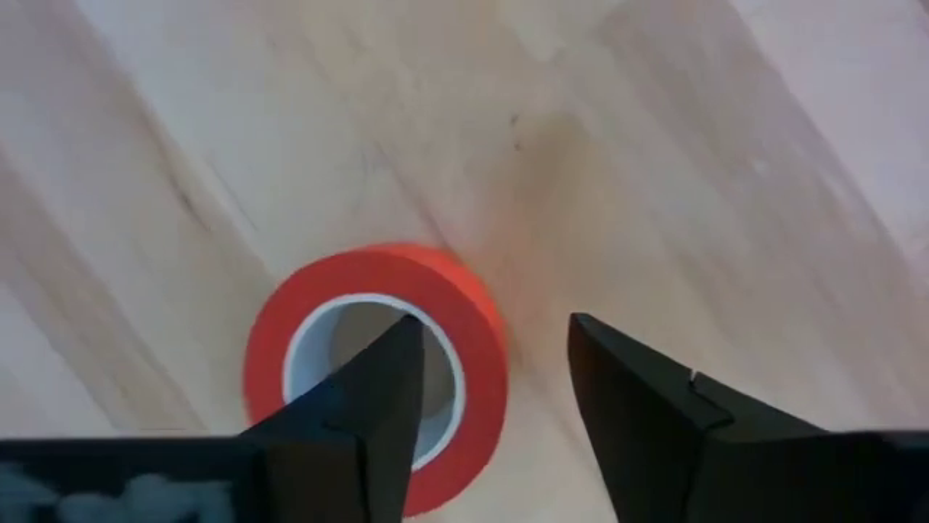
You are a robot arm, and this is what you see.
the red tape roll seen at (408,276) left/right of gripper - Left
